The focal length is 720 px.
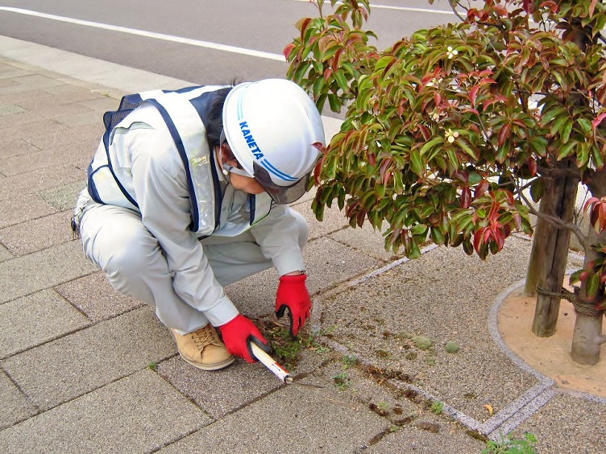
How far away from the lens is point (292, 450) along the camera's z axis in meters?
2.43

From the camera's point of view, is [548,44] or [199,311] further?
[199,311]

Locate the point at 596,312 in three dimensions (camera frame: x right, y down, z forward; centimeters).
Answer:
(109, 32, 267)

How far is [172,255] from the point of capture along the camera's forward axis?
110 inches

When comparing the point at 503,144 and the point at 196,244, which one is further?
the point at 196,244

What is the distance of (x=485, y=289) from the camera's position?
337 centimetres

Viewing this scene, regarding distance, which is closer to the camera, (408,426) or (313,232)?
(408,426)

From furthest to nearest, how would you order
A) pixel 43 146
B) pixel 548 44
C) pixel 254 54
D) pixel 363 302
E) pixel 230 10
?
1. pixel 230 10
2. pixel 254 54
3. pixel 43 146
4. pixel 363 302
5. pixel 548 44

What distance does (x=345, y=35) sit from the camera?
272cm

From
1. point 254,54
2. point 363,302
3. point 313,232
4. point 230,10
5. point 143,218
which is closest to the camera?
point 143,218

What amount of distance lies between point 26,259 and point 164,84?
13.3 feet

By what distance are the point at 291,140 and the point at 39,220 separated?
247 cm

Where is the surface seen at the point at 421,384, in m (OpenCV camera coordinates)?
(0.45, 0.60, 2.74)

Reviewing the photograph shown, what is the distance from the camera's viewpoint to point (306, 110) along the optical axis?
2.45m

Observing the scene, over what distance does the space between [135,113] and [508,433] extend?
178cm

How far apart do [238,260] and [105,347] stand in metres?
0.67

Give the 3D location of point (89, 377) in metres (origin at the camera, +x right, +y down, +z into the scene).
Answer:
(-0.85, 0.60, 2.87)

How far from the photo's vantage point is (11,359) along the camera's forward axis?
2995 mm

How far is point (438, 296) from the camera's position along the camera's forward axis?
3338 mm

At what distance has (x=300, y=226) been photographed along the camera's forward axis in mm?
3258

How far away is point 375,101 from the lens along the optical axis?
8.03ft

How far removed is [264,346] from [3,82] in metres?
6.40

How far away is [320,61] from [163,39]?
820 cm
